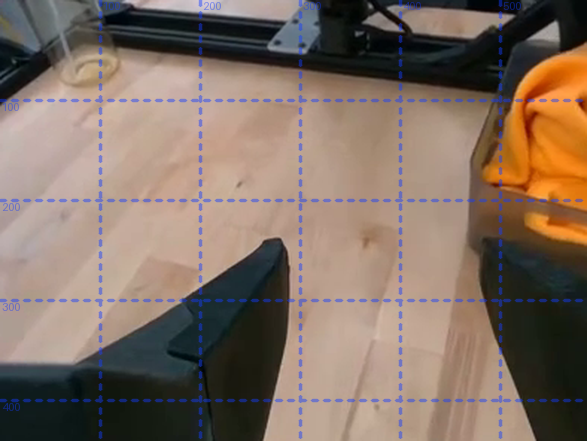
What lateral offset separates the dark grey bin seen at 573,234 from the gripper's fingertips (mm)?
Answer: My estimate is 133 mm right.
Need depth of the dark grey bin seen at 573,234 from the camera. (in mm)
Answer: The camera is 294 mm from the dark grey bin seen at 573,234.
